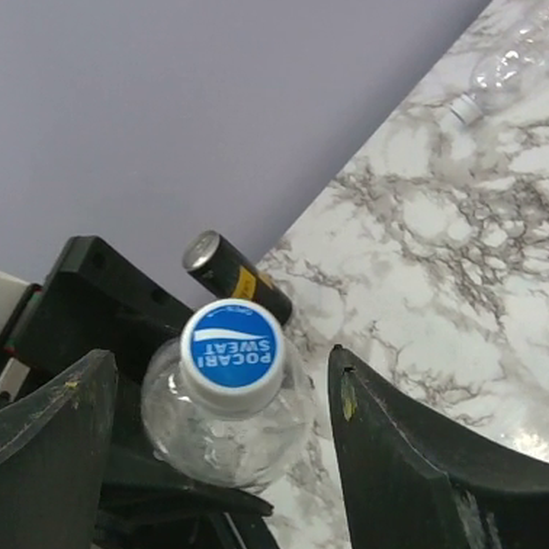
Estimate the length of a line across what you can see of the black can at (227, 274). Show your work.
Real size ≈ 15.0 cm
Edge pixels: (191, 242), (283, 324)
Apparent size = √((283 − 191)² + (324 − 242)²) = 123 px
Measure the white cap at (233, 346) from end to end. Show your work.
Real size ≈ 4.0 cm
Edge pixels: (233, 299), (233, 416)
Apparent size = 416 − 299 = 117 px
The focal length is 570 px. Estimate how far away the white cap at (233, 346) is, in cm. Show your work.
Depth = focal length × real size ÷ apparent size = 570 × 4.0 ÷ 117 = 19.5 cm
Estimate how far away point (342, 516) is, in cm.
50.1
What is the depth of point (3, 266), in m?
0.704
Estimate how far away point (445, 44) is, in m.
0.830
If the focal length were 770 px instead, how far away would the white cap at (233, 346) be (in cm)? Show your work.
Depth = focal length × real size ÷ apparent size = 770 × 4.0 ÷ 117 = 26.3 cm
